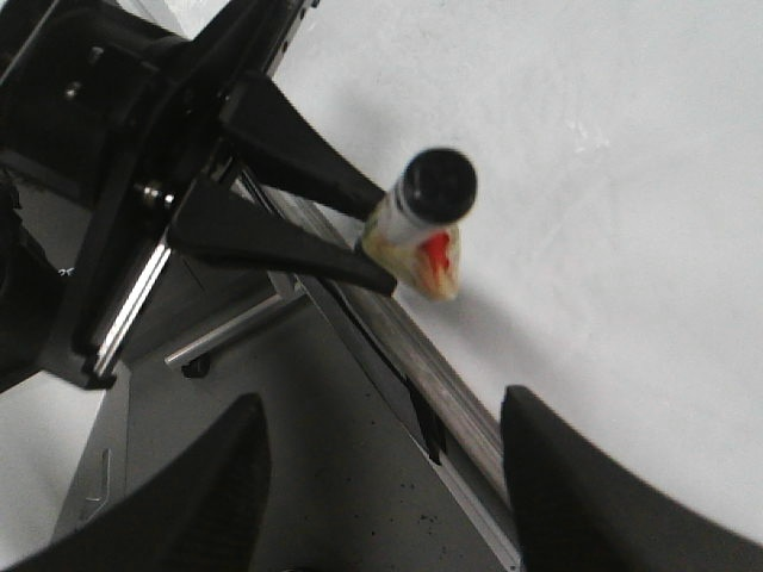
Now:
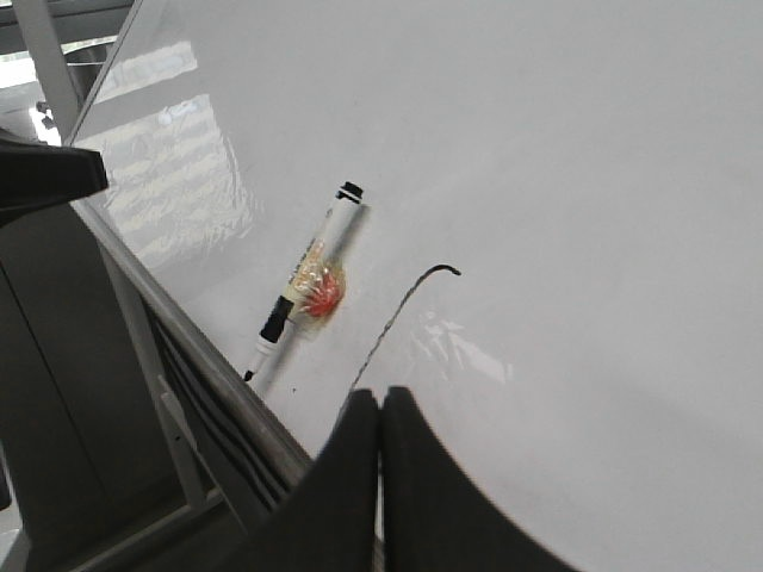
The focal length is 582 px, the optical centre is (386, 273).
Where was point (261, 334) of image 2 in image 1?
hidden
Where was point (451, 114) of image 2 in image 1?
out of view
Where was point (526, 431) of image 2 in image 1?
[723, 343]
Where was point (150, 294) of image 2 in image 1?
hidden
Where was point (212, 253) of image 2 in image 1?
hidden
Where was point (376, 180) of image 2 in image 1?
out of view
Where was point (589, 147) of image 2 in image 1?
out of view
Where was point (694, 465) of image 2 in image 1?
out of view
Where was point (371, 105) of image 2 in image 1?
out of view
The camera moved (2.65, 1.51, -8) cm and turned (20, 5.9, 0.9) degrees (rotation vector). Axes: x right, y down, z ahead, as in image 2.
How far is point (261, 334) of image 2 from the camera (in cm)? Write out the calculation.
In image 1: hidden, so can't triangulate
Depth ≈ 36.0 cm
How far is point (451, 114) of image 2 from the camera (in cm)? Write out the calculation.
In image 1: out of view, so can't triangulate
Depth ≈ 33.3 cm
